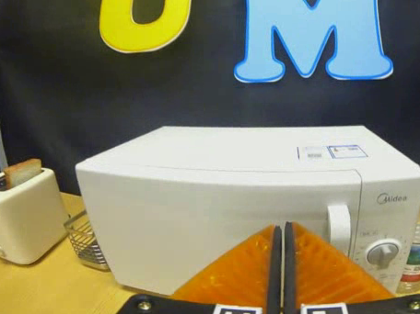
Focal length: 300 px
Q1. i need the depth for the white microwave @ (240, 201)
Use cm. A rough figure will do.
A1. 30 centimeters.

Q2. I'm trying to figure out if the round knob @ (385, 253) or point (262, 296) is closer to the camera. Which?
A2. Point (262, 296).

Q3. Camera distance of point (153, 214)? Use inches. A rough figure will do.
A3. 13 inches.

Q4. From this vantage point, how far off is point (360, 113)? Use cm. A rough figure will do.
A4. 57 centimeters.

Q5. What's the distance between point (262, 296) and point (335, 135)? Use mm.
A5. 402 millimeters.

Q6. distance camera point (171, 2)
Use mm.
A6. 618 millimeters.

